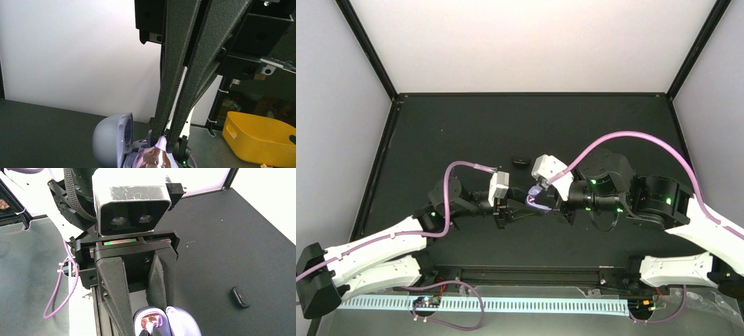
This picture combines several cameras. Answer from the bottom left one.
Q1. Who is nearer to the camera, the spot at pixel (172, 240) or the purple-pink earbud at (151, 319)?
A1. The purple-pink earbud at (151, 319), by the look of it.

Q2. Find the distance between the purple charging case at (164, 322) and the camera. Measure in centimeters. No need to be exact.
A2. I'd estimate 12 centimeters.

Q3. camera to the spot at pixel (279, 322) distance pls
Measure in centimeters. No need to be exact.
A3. The spot at pixel (279, 322) sits about 43 centimeters away.

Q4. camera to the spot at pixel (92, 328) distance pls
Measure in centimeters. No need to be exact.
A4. It's roughly 42 centimeters from the lens.

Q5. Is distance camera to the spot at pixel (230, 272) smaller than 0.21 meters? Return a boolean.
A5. false

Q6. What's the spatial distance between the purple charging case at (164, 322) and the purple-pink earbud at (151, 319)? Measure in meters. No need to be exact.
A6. Looks like 0.01 meters.

